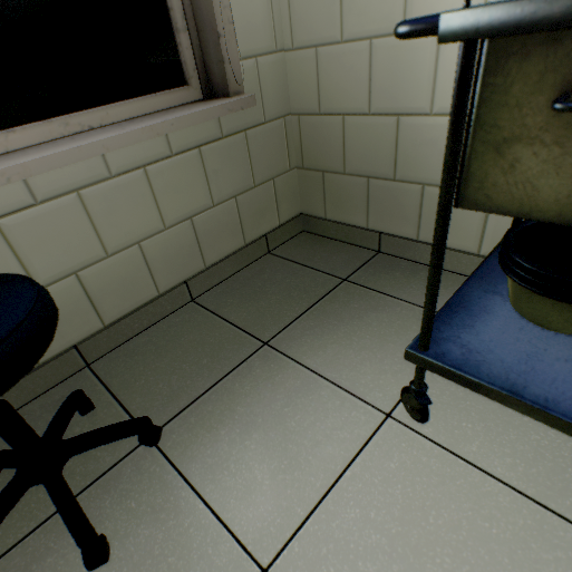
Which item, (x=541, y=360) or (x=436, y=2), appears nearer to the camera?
(x=541, y=360)

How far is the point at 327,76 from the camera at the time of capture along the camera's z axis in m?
1.53

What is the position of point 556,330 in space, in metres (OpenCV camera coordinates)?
(0.61, 0.10, 0.83)

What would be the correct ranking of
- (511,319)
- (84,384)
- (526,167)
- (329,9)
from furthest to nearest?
(329,9), (84,384), (511,319), (526,167)

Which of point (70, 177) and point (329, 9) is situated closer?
point (70, 177)

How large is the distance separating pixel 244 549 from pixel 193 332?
81 cm

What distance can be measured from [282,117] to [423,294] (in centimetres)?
103

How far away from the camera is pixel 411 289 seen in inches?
58.7

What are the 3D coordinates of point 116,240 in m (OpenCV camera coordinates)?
(-0.63, -0.17, 1.29)

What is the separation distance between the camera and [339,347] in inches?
49.7

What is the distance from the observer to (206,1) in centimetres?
130

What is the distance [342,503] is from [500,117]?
0.83 metres

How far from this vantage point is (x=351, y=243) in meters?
1.85

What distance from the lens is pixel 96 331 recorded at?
1333 millimetres

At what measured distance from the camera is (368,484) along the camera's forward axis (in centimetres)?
86

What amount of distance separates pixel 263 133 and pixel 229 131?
20 cm

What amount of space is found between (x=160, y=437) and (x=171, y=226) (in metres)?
0.81

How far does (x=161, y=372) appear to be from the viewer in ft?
4.11

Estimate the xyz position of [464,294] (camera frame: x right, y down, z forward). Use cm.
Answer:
(48, 3, 100)

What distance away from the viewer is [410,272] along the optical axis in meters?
1.59

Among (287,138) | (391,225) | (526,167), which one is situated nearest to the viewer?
(526,167)

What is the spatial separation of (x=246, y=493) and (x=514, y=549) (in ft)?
1.91

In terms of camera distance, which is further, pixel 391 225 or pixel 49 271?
pixel 391 225
